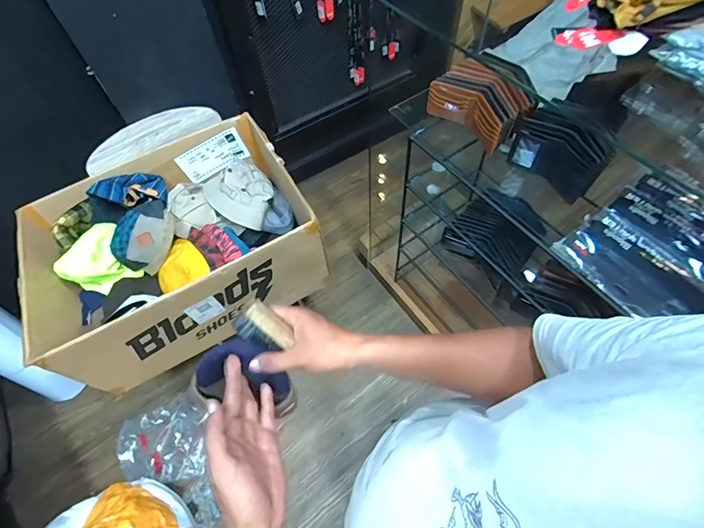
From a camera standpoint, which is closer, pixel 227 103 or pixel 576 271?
pixel 576 271

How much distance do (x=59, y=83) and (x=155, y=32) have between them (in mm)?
344

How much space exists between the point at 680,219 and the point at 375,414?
107.0cm

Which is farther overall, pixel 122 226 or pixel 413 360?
pixel 122 226

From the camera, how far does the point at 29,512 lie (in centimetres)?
131.7

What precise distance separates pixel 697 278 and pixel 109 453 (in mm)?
1756

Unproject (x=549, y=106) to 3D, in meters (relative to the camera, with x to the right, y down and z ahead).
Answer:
(0.399, -0.323, 0.789)

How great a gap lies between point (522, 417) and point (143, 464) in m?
1.500

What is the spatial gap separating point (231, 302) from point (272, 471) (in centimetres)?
66.9

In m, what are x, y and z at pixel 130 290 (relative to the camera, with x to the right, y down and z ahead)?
(-0.616, 0.069, 1.072)

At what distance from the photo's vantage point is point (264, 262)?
0.970m

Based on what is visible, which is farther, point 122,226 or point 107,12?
point 122,226

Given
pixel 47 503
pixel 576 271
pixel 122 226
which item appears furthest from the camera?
pixel 47 503

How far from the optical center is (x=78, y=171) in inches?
47.05

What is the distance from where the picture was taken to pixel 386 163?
6.602 ft

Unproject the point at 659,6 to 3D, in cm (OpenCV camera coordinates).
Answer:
(45.2, -38.2, 56.8)

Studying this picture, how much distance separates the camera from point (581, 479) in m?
0.257

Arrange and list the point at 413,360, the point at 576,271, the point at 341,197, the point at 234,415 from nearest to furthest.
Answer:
the point at 234,415, the point at 413,360, the point at 576,271, the point at 341,197

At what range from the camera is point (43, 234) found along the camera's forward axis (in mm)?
1069

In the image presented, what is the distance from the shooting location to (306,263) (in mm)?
1055

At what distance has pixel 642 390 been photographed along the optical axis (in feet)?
0.894

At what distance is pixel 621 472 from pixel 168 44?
122.9 centimetres

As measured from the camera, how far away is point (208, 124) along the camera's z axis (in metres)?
1.177
